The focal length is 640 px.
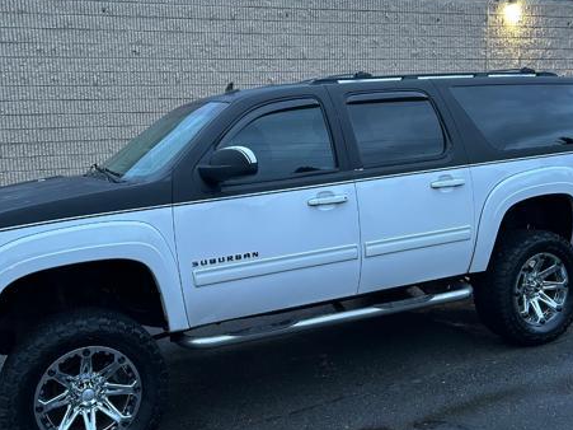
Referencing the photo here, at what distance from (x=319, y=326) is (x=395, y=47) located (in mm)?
9136

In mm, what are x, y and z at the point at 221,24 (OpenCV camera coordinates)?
(-1074, -3140, 10565)

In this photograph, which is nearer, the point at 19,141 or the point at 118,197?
the point at 118,197

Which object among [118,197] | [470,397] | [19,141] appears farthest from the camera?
[19,141]

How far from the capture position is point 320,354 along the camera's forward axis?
5.15 meters

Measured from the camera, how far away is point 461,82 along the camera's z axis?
16.2 ft

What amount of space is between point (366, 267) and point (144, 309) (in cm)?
146

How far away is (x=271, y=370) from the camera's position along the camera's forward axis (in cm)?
485

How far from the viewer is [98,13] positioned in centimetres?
965

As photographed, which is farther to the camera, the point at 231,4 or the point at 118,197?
the point at 231,4

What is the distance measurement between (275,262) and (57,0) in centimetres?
728

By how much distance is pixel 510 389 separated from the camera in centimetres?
433

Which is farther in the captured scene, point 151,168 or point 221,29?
point 221,29

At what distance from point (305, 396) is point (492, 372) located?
137cm

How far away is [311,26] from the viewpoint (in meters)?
11.3

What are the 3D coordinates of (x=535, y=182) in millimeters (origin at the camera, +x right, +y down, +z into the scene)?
(1876, -245, 4923)

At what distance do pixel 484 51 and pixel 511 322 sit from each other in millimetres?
9690

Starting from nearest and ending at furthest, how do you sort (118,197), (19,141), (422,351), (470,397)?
(118,197) < (470,397) < (422,351) < (19,141)

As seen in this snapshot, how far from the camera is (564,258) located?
5138 mm

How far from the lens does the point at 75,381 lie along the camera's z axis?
347 cm

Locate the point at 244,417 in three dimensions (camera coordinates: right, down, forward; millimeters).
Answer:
(-269, 1291, 4094)

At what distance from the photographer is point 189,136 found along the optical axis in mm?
3967

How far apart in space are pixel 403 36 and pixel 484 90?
25.4 ft
